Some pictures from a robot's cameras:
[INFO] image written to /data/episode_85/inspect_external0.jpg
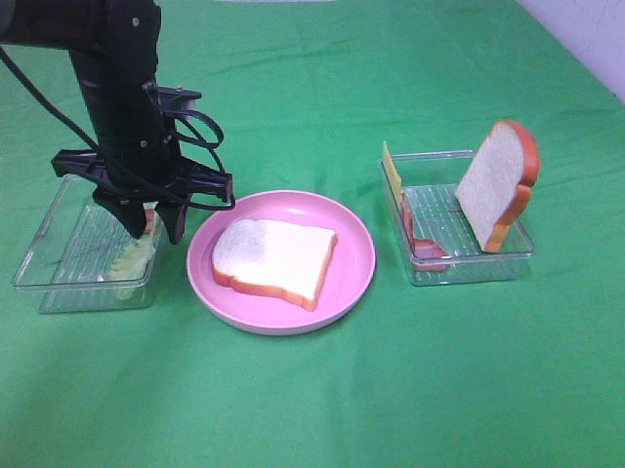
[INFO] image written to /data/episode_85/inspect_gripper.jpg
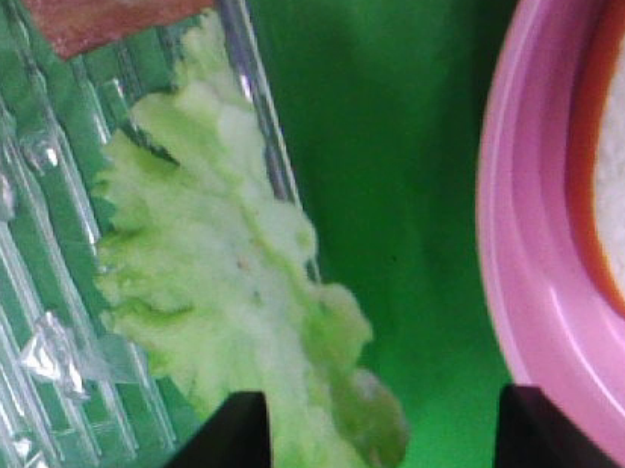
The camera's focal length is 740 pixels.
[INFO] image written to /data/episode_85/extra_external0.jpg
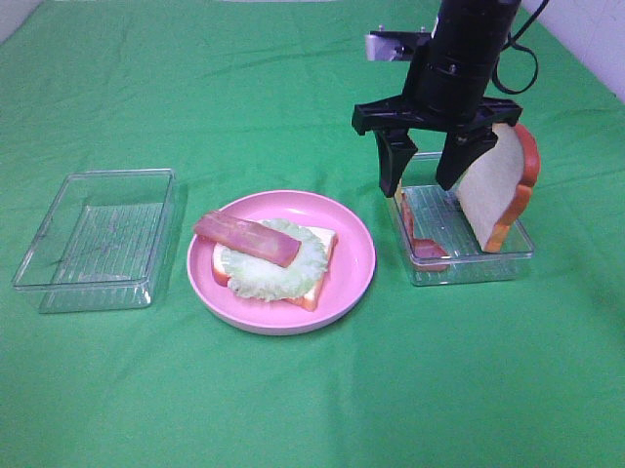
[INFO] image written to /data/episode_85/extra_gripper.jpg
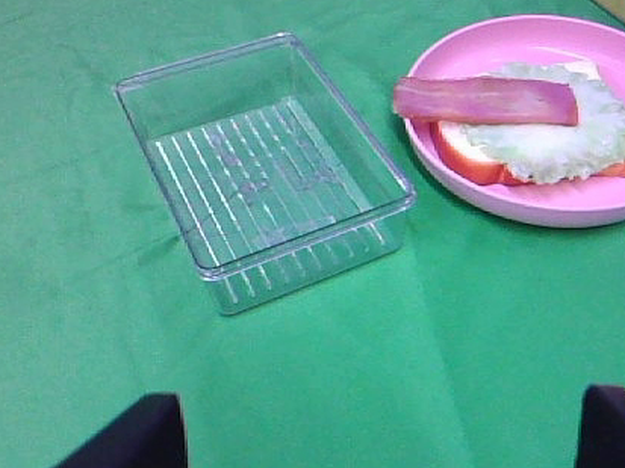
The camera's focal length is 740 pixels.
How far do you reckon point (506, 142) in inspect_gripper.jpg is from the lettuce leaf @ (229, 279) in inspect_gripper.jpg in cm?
7.0 cm
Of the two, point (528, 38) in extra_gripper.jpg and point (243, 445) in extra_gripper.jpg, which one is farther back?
point (528, 38) in extra_gripper.jpg
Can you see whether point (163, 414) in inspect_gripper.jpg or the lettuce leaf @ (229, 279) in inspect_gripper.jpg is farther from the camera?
point (163, 414) in inspect_gripper.jpg
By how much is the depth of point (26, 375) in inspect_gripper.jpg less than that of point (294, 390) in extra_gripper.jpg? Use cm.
19.8 cm
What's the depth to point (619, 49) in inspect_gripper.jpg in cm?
14.3 cm
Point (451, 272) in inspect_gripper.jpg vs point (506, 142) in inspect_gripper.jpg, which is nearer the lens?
point (506, 142) in inspect_gripper.jpg
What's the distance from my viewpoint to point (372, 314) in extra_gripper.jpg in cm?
43.3 cm
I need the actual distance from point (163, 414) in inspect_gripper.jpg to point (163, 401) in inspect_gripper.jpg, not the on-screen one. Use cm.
0.4 cm
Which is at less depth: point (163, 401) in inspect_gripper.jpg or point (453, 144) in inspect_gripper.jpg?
point (453, 144) in inspect_gripper.jpg
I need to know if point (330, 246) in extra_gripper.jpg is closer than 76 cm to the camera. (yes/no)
yes
